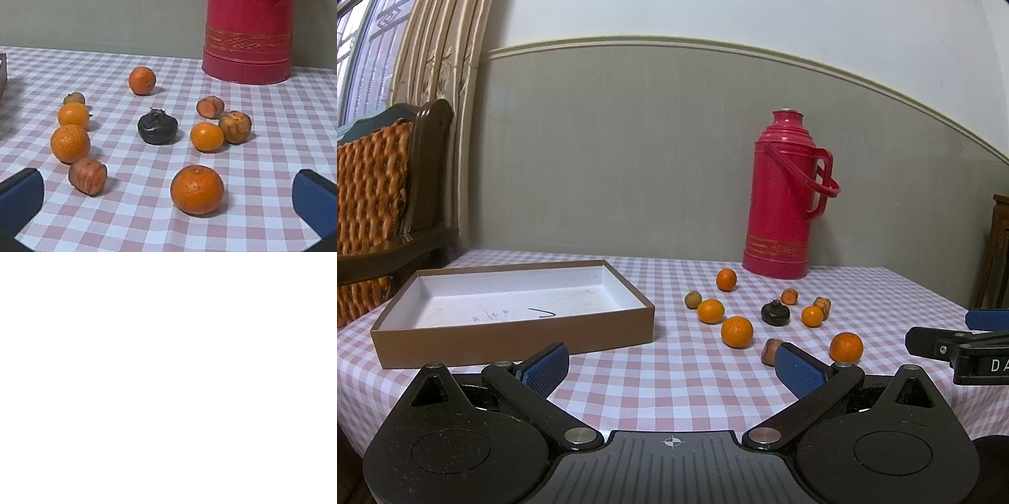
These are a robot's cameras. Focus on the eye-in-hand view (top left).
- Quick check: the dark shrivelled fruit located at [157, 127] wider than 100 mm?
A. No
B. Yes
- A.
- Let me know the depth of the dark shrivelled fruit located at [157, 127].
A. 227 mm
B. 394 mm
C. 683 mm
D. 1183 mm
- B.
